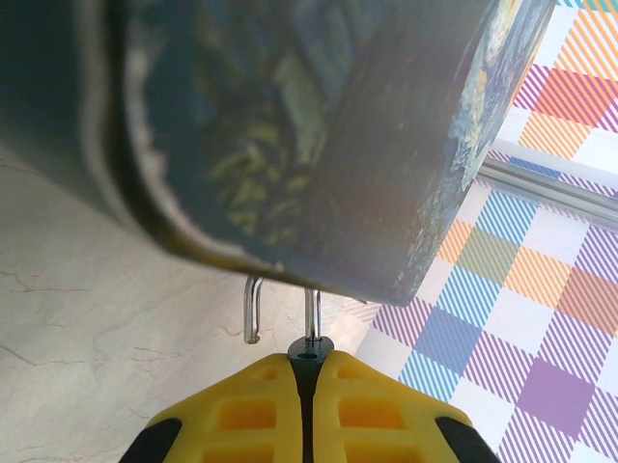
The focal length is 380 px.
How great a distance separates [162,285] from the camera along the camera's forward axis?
0.136 meters

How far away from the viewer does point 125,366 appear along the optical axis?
5.37 inches

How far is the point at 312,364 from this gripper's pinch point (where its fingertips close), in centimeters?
1.2

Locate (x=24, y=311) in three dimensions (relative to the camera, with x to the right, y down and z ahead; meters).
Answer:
(-0.070, 0.020, 0.094)

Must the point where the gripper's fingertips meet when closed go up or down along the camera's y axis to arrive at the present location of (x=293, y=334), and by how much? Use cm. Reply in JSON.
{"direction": "down", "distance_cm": 4.2}

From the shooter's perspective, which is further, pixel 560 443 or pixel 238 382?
pixel 560 443

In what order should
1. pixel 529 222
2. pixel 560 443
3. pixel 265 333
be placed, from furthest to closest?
pixel 529 222 → pixel 560 443 → pixel 265 333

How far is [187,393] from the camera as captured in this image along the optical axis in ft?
0.610

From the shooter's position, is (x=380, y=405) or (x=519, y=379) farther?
(x=519, y=379)

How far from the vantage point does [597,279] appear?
2.118 ft

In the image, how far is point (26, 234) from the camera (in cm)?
8.7

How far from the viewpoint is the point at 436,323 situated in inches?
26.73

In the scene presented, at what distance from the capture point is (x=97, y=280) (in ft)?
0.359

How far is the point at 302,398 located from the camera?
71 mm

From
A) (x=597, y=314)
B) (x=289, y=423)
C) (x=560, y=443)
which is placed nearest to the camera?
(x=289, y=423)

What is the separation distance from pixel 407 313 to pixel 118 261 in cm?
65.0

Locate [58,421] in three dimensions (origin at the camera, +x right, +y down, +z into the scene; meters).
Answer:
(-0.078, 0.060, 0.120)

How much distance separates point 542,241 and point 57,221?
2.561 feet

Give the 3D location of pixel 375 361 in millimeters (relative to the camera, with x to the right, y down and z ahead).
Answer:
(128, 230, 676)

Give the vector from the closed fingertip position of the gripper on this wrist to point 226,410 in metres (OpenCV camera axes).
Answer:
(-0.015, -0.002, -0.023)

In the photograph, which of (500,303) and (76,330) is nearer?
(76,330)

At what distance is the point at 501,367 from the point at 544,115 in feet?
1.355

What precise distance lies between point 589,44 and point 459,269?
39.3cm

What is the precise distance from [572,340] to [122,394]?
0.710 meters

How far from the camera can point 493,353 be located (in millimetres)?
638

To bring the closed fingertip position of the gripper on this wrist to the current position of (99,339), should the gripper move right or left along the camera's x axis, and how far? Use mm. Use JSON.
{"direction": "left", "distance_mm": 66}
